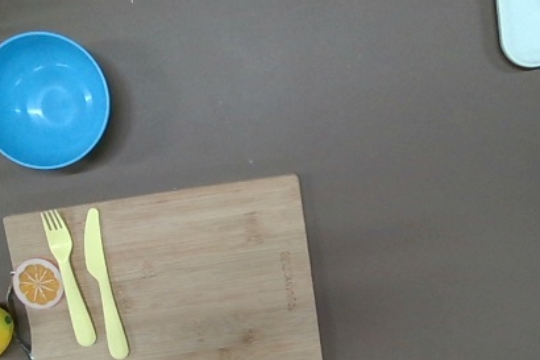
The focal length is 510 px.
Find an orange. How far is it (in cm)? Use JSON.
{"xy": [37, 281], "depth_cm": 56.8}
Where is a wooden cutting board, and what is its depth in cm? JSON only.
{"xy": [210, 265], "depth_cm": 56.7}
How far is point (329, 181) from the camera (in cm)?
56.9
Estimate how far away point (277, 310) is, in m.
0.575
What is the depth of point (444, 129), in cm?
56.2
